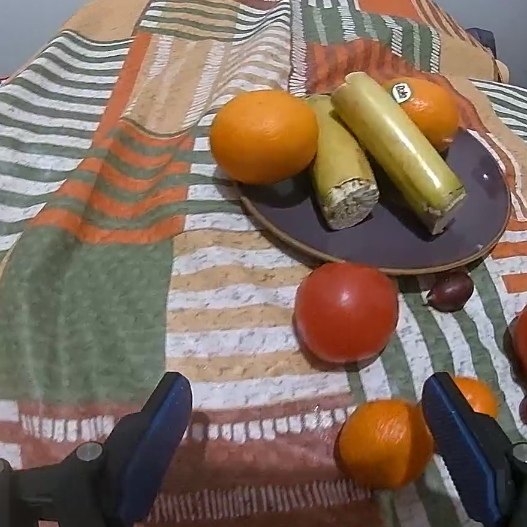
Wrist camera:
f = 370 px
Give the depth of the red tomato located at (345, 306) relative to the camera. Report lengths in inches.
5.8
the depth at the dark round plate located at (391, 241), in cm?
21.1
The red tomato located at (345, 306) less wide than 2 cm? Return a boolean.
false
